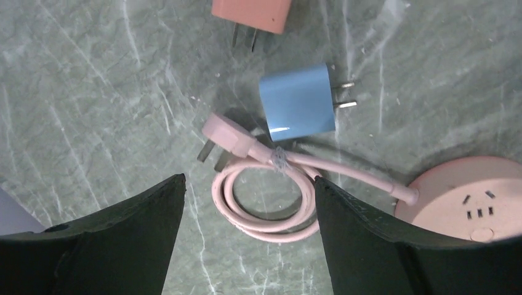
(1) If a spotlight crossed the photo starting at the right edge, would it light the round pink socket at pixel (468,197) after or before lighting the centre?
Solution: before
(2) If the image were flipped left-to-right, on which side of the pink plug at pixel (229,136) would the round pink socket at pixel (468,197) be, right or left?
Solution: left
